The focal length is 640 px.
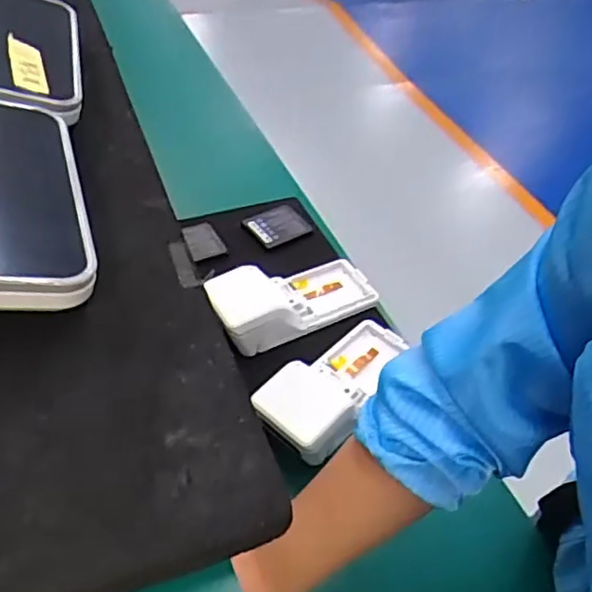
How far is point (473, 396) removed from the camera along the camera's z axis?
0.40m

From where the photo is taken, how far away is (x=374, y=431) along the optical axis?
1.388ft

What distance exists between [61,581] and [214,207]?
4.178 ft

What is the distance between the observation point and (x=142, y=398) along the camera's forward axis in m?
0.14

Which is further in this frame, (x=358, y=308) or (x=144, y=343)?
(x=358, y=308)

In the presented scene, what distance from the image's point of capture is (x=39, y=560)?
117 millimetres

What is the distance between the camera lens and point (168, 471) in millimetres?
133

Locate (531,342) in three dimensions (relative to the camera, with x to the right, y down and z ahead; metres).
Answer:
(0.136, 0.027, 0.368)

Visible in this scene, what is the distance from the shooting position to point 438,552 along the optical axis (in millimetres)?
599

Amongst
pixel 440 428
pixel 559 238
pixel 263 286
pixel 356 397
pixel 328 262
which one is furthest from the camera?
pixel 328 262

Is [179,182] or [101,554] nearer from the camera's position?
[101,554]

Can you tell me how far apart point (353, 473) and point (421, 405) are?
73 mm

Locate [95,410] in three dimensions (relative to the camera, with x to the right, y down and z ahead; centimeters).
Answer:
(-4.5, 2.6, 14.2)

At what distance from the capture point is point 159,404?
145mm

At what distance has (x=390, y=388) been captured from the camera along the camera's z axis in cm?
42.3

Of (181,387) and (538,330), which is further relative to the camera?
(538,330)

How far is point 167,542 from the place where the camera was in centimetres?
12.2

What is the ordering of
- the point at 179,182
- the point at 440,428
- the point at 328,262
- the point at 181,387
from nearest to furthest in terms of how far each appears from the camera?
the point at 181,387 → the point at 440,428 → the point at 328,262 → the point at 179,182

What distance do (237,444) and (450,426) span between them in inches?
11.57

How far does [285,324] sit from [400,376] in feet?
0.94

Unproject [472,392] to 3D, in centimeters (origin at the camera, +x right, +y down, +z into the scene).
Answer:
(11.0, 6.0, 39.4)

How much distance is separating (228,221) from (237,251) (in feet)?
0.17

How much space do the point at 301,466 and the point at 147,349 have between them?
477mm
